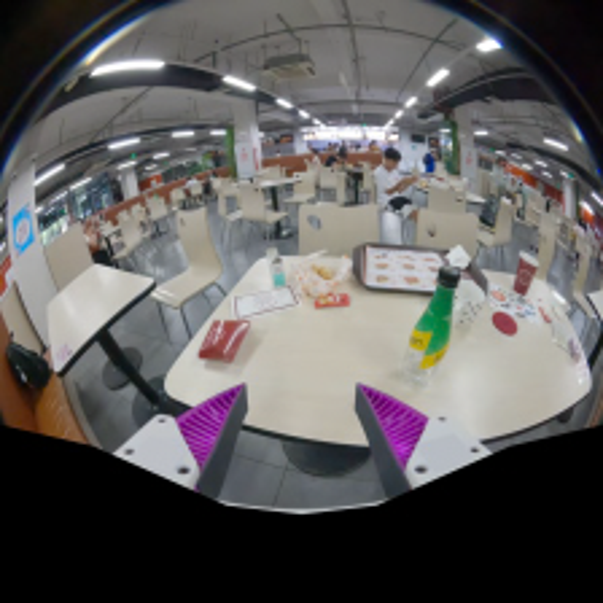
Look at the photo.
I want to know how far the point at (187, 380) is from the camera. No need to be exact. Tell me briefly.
It's roughly 41cm from the lens.
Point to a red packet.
(224, 340)
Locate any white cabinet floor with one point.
I'd need a view that shows the white cabinet floor, and this one doesn't.
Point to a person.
(394, 173)
